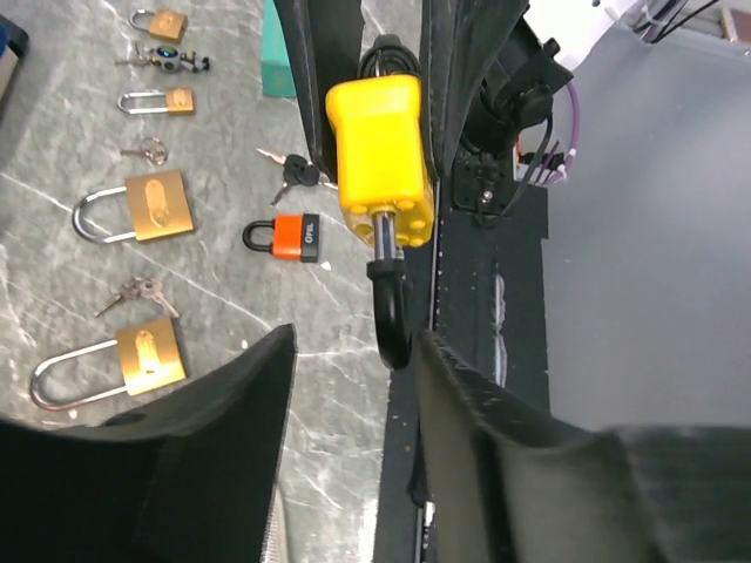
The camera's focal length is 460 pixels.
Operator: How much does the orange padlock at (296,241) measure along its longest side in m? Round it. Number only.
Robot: 0.07
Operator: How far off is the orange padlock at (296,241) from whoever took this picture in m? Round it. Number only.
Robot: 0.43
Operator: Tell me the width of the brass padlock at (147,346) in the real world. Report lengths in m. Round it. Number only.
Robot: 0.05
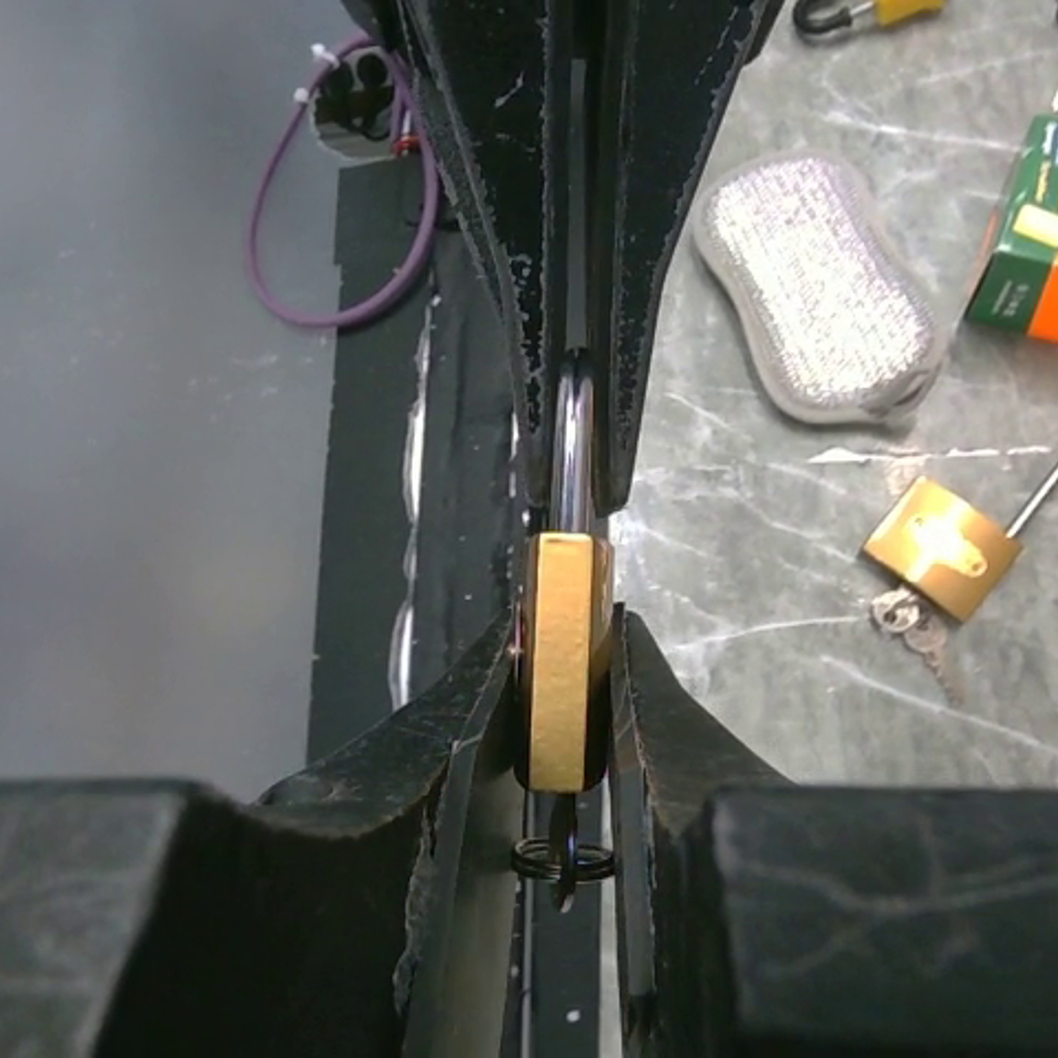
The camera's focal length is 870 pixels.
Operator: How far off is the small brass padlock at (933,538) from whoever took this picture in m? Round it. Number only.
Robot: 0.39
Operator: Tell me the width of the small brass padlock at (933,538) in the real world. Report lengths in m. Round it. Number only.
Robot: 0.05
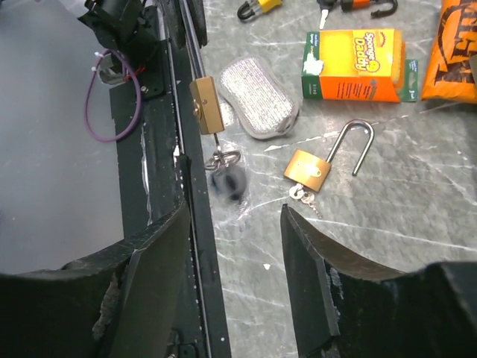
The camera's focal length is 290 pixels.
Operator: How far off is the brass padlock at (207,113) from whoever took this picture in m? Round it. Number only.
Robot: 0.14
